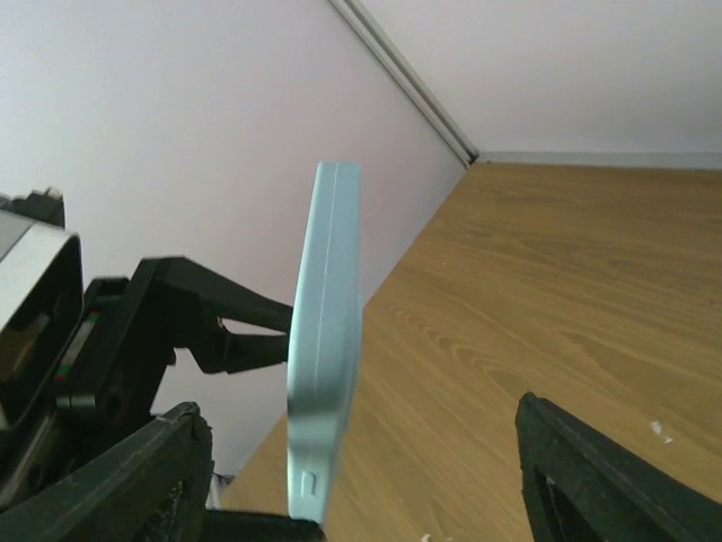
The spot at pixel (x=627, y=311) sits 412 millimetres from the camera.
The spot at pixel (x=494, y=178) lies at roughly 689 millimetres from the camera.
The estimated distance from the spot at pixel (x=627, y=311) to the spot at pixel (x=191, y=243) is 560 millimetres.
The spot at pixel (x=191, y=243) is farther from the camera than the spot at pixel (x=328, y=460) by 543 millimetres.
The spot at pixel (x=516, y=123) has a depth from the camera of 639 millimetres.
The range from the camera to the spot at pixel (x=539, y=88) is 544 millimetres.
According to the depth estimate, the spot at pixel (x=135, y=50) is 561 millimetres from the camera.
